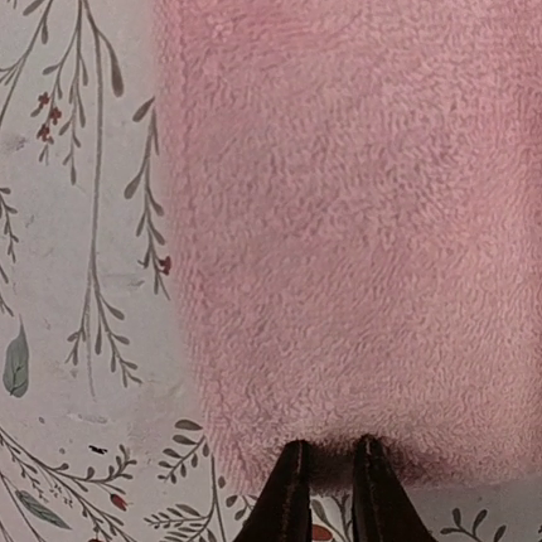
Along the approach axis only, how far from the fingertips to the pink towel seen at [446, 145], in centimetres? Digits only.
1.8
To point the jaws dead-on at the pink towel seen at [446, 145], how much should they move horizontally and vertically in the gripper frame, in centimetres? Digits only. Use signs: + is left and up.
(-2.3, 6.9)
